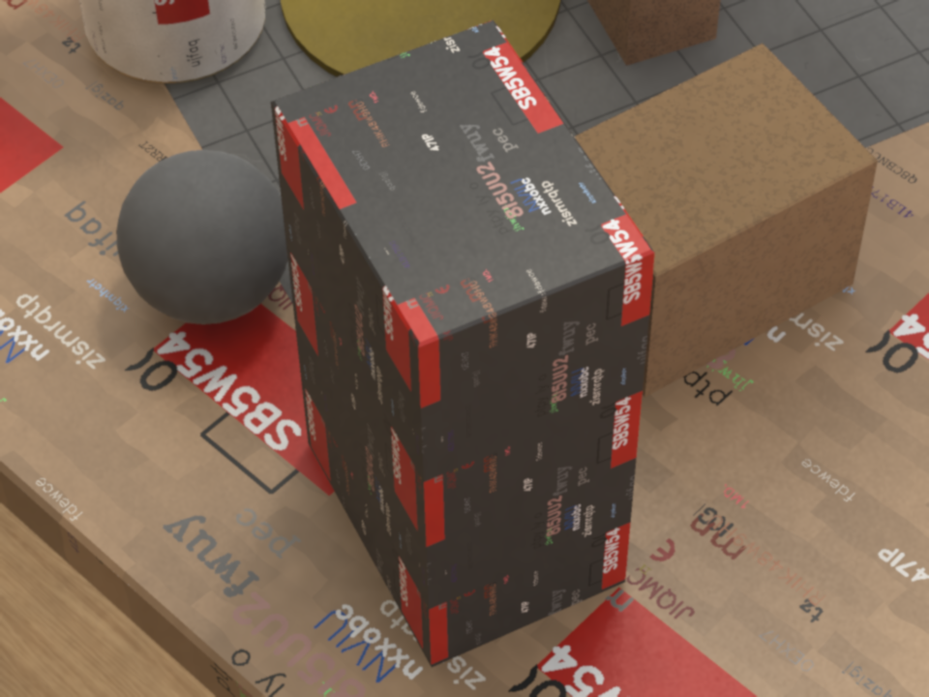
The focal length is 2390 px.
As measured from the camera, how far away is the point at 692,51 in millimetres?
864

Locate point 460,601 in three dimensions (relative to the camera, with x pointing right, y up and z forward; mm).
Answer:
(-1, -73, 692)

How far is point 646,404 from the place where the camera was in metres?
0.773

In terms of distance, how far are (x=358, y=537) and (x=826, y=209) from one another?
18.0 centimetres

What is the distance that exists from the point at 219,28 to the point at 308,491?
0.182 m

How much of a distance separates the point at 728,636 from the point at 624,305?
151 millimetres

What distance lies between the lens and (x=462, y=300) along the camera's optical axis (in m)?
0.592

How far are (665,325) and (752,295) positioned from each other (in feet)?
0.118

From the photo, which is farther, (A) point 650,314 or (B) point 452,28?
(B) point 452,28

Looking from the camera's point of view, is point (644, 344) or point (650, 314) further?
point (650, 314)

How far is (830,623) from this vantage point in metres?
0.724

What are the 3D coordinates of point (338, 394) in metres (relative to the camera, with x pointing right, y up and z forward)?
(-0.037, -0.013, 0.692)

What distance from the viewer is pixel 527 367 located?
61.4 centimetres

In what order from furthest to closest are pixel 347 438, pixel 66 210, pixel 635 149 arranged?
pixel 66 210 > pixel 635 149 > pixel 347 438

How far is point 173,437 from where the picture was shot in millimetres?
767

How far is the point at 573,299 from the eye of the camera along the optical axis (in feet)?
1.969

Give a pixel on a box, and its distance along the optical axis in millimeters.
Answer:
(465,334), 590 millimeters

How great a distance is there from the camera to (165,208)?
2.469 feet
